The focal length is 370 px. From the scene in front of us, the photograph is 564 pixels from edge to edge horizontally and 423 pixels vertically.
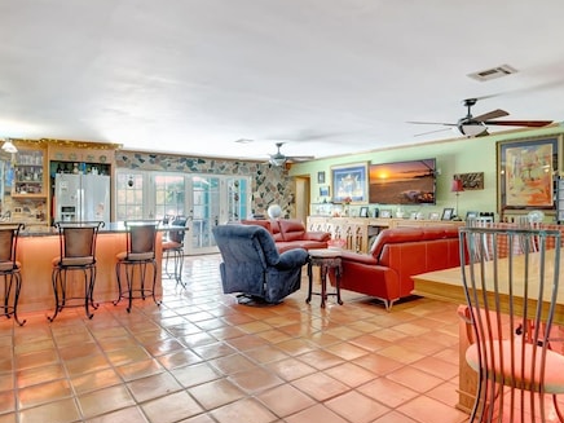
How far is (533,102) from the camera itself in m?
4.86

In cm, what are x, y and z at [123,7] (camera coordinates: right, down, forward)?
(-103, -132, 238)

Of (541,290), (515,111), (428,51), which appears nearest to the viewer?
(541,290)

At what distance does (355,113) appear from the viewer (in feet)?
17.5

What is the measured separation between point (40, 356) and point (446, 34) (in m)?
4.06

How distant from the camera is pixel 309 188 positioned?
37.2 feet

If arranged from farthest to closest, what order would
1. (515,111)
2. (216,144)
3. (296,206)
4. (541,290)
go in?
(296,206), (216,144), (515,111), (541,290)

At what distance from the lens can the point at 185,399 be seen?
2317 mm

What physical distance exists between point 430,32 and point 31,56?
10.6ft

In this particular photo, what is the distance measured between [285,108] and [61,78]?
261 cm

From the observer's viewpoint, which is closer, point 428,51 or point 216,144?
point 428,51

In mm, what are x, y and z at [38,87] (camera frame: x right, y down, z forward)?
(-2599, -1320, 3844)

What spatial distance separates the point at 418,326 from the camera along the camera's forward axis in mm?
3824

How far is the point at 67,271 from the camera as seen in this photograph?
4.28 m

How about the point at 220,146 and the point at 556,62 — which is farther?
the point at 220,146

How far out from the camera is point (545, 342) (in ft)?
4.93

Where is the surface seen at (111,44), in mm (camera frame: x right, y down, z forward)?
(-1366, -1333, 2934)

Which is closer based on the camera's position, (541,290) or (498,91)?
(541,290)

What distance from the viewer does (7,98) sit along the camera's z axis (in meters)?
4.20

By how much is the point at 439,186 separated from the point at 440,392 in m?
6.04

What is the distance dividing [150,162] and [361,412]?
25.1 ft

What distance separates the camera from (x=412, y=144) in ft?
26.4

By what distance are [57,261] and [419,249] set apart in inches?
166
